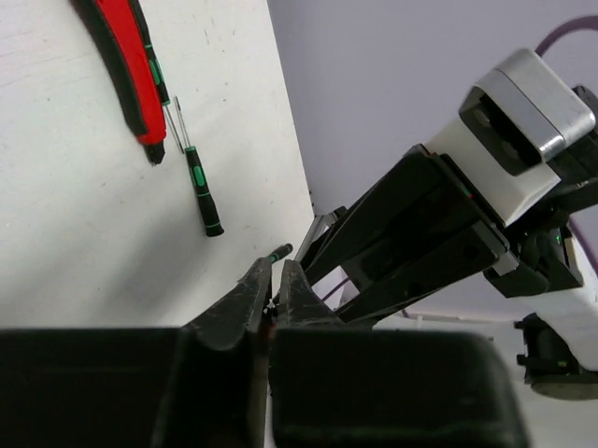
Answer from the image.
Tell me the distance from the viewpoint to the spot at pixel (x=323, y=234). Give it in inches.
9.5 inches
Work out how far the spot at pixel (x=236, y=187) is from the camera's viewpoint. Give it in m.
0.463 metres
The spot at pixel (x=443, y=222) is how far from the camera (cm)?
18.3 centimetres
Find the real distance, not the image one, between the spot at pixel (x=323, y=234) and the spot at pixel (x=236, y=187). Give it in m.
0.246 metres
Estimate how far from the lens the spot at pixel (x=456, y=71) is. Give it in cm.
57.7 centimetres
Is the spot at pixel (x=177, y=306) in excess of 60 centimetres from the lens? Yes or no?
no
